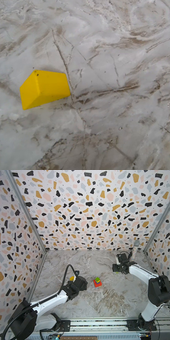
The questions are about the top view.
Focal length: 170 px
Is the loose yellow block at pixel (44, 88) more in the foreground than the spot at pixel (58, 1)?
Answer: Yep
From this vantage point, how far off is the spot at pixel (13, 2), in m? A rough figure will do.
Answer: 0.28 m
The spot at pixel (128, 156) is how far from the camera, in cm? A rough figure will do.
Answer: 19 cm
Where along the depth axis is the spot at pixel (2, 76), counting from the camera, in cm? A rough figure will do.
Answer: 24 cm
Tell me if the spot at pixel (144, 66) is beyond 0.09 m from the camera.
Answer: Yep
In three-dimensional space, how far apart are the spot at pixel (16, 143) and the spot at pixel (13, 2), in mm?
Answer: 193 mm
